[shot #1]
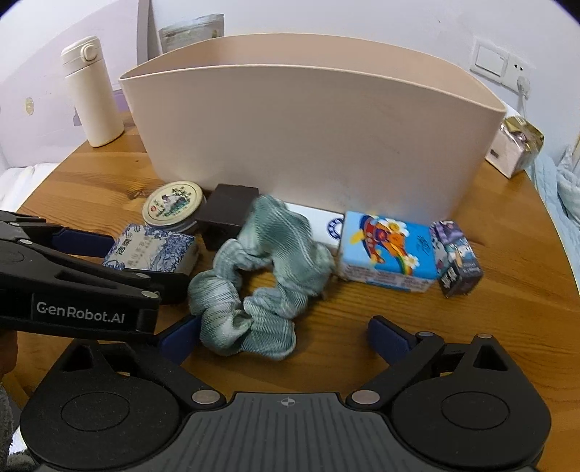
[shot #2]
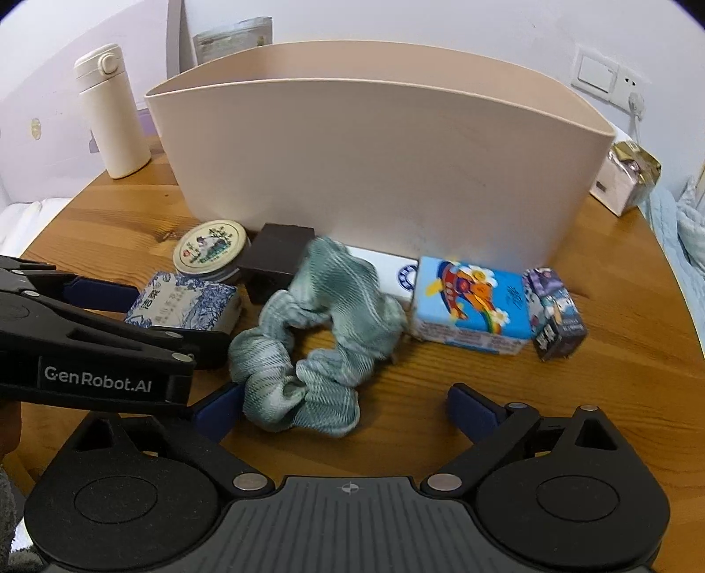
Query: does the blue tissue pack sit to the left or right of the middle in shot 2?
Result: right
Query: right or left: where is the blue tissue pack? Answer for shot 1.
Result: right
